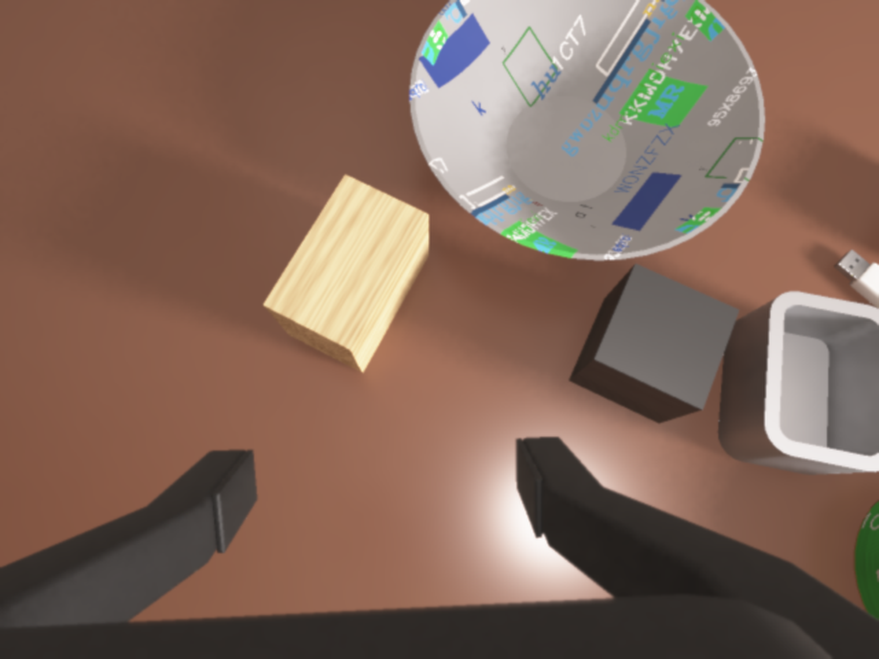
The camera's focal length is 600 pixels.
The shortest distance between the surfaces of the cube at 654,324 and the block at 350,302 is 93 mm.
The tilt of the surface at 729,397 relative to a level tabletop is 90°.
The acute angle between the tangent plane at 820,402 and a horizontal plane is 2°.
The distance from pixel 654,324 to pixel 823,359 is 109 mm.
